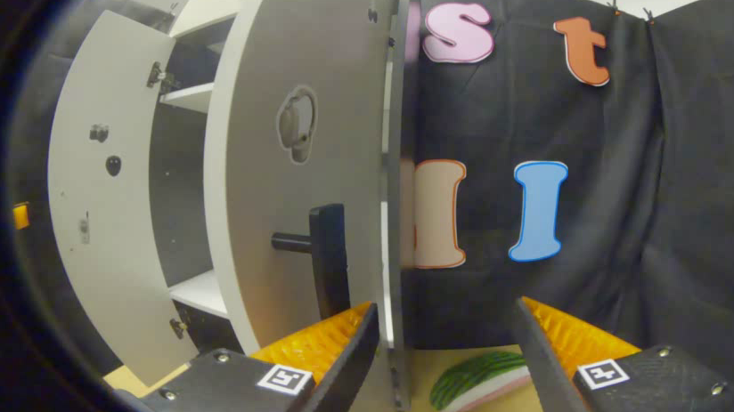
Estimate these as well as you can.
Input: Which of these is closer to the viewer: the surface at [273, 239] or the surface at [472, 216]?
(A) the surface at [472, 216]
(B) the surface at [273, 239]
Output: (B) the surface at [273, 239]
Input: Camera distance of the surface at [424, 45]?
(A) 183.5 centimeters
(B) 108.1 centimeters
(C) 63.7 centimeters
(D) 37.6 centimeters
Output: (C) 63.7 centimeters
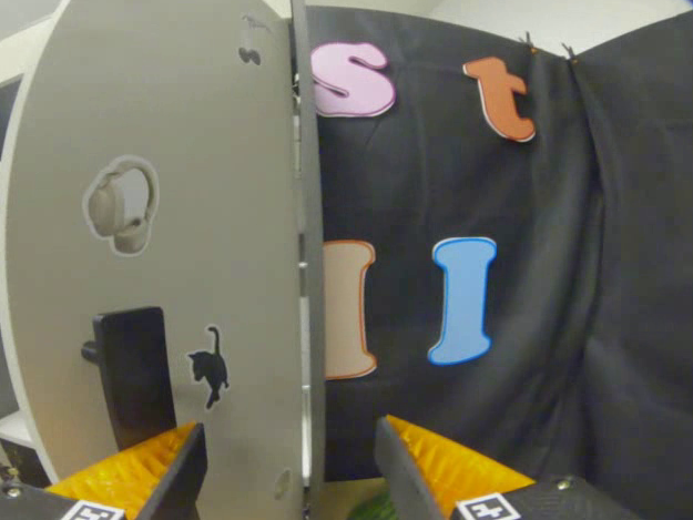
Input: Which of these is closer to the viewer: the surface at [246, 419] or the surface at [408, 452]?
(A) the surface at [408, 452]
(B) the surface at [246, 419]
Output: (A) the surface at [408, 452]
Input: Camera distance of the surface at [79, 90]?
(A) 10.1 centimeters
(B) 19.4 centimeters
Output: (A) 10.1 centimeters
